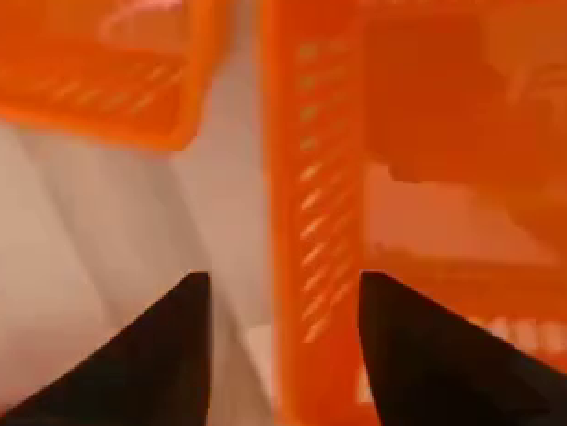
What is the distance between the camera and the surface at x=542, y=56, in cm? No need to be exact. Just the number.
Answer: 16
Depth estimate for the surface at x=137, y=207, please. (Unit: cm) No need to be exact. Just the number.
Answer: 20
Compute the depth of the surface at x=391, y=207 in camera coordinates. (Unit: cm) No need to be exact. Just the number.
Answer: 18
the depth at the surface at x=477, y=240, in cm? No need to be exact. Just the number.
Answer: 18
